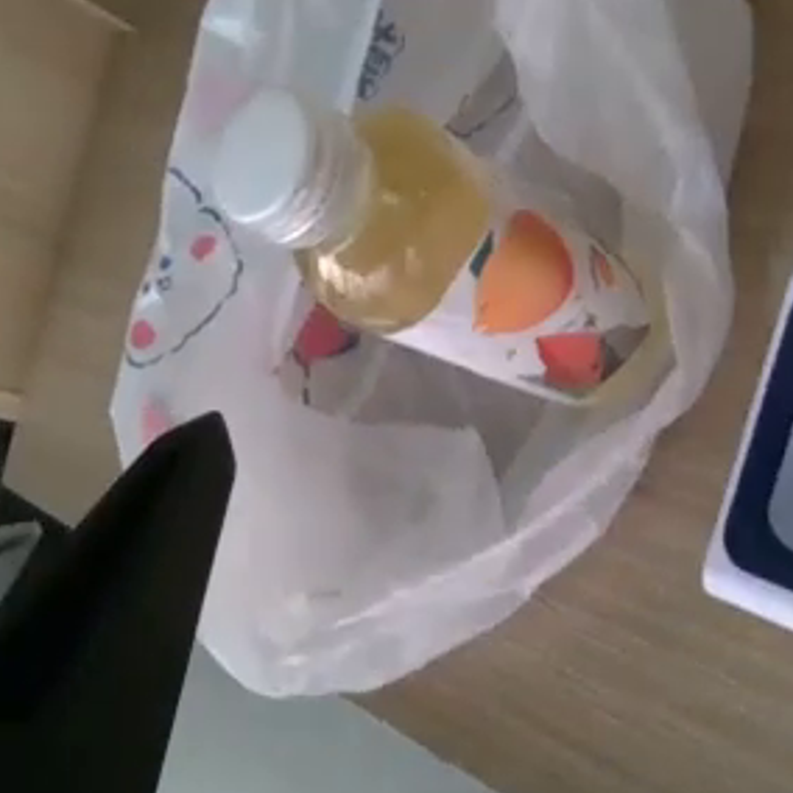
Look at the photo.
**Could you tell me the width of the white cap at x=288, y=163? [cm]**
roughly 4.1 cm

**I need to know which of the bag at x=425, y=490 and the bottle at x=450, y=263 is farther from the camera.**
the bag

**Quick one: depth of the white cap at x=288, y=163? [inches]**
roughly 8.9 in

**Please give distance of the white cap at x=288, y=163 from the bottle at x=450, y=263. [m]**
roughly 0.053 m

